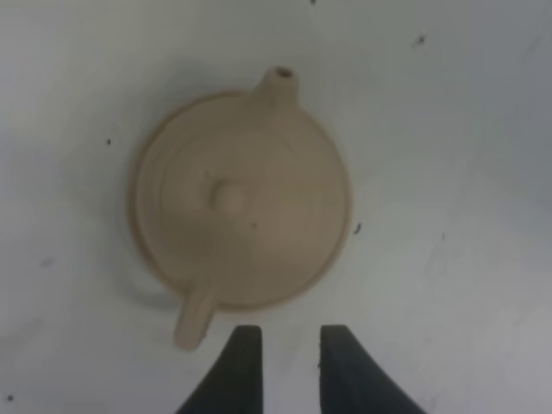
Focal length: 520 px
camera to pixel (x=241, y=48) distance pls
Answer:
25.7 centimeters
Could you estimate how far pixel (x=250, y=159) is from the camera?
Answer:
24.8 centimeters
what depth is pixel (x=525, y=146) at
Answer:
25.8 centimeters
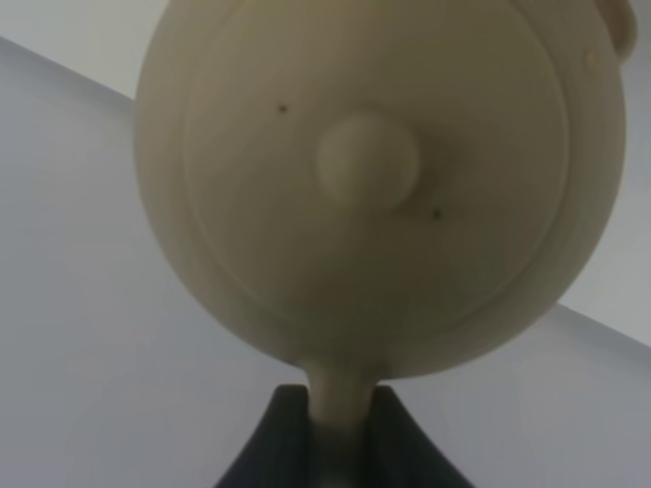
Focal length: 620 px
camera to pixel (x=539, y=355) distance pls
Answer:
31.4 centimeters
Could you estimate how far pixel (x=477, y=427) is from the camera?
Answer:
32.7 centimeters
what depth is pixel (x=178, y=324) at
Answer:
34.2 centimeters
